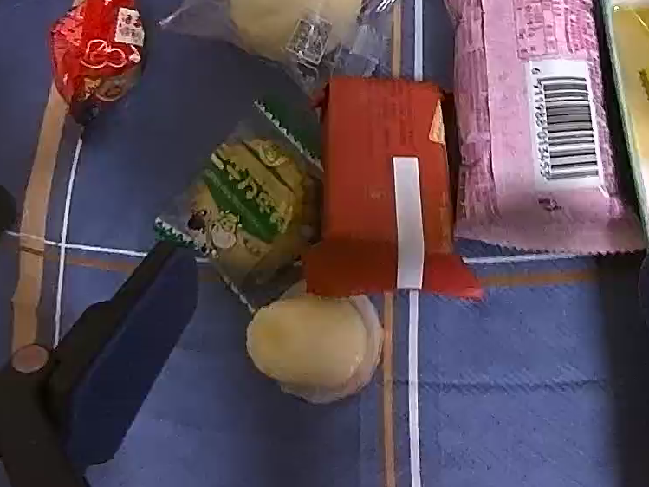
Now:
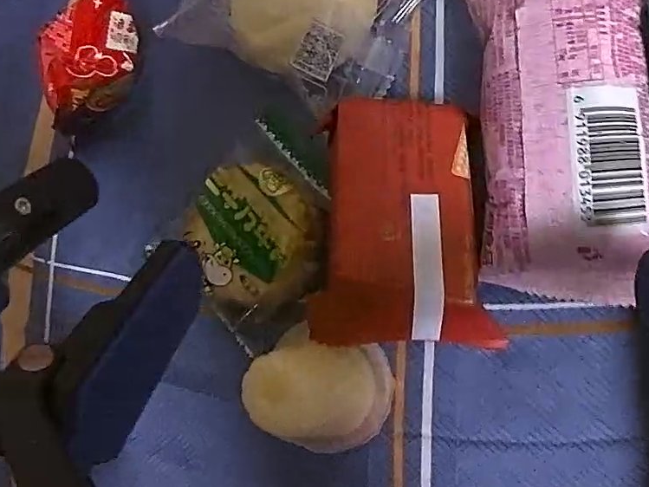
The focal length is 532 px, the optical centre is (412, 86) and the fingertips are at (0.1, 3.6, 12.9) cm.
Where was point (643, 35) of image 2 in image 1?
[594, 17]
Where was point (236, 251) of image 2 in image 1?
[239, 217]
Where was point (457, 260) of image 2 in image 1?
[434, 215]
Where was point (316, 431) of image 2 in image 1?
[314, 379]
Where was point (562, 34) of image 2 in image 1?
[522, 16]
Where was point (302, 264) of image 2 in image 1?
[299, 228]
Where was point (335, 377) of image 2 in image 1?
[330, 329]
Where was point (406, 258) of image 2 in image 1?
[390, 215]
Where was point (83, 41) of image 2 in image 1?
[93, 35]
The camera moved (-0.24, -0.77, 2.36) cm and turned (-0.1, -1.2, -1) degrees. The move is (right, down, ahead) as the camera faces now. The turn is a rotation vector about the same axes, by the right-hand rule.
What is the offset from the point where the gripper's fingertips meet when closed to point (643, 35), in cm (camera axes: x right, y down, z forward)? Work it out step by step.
Match in image 1: (594, 17)
Lens distortion: too large to triangulate
Estimated depth ≈ 14.9 cm
Right of the camera ≈ 7.0 cm
Down from the camera ≈ -1.5 cm
Offset = (right, down, depth) - fingertips = (7.0, -1.5, 14.9) - (0.1, 3.6, 12.9) = (6.9, -5.1, 2.0) cm
Between the fingers? no
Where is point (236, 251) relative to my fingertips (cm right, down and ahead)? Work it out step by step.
Match in image 1: (239, 217)
Lens distortion: too large to triangulate
Estimated depth ≈ 16.5 cm
Right of the camera ≈ -5.9 cm
Down from the camera ≈ 5.5 cm
Offset = (right, down, depth) - fingertips = (-5.9, 5.5, 16.5) - (0.1, 3.6, 12.9) = (-6.0, 1.9, 3.6) cm
Between the fingers? no
